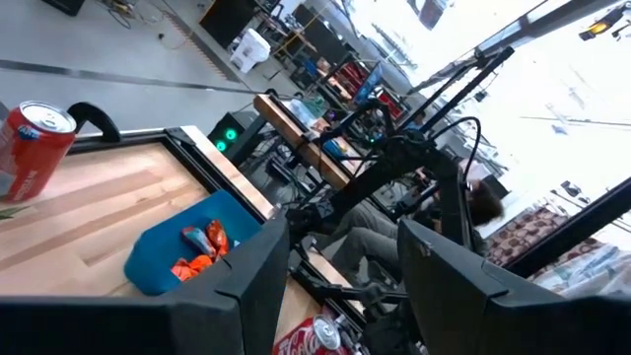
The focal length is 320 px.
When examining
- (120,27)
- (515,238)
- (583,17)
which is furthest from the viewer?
(515,238)

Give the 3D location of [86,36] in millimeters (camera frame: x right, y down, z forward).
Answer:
(-1912, -1186, 2614)

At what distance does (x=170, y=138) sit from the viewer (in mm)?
742

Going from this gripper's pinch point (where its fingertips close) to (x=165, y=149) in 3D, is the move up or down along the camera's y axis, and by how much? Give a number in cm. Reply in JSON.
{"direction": "up", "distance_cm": 9.0}

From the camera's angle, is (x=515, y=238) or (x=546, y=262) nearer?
(x=546, y=262)

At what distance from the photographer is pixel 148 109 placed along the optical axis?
2.50m

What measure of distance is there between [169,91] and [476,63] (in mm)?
2623

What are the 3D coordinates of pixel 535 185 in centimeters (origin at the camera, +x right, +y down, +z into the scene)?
(340.1, 8.6, 493.3)

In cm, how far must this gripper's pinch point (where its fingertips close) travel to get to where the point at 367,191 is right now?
55.7

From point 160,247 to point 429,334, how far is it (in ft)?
1.73

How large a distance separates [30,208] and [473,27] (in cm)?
562.8

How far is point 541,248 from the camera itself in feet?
2.02

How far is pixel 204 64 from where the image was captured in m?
4.34

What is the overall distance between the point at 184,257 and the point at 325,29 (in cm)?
544.3

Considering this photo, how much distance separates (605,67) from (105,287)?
4.80 metres

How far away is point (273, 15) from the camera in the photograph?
5.30 meters

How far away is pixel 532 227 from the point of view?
11.206 ft

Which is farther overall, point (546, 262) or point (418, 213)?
point (418, 213)

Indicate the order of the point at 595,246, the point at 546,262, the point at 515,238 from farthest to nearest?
the point at 515,238
the point at 595,246
the point at 546,262

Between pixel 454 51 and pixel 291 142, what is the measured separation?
429.6cm

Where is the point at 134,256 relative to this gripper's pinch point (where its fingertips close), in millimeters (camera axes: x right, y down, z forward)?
(-258, 85, 320)

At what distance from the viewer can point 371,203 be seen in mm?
2019

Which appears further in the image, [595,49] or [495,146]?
[495,146]

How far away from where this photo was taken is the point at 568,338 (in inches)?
1.74

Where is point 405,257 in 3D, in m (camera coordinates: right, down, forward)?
(0.027, 0.024, 0.097)

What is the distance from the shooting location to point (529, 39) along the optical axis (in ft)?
8.11

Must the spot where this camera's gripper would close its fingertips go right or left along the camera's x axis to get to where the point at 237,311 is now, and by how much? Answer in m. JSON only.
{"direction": "left", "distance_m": 0.024}
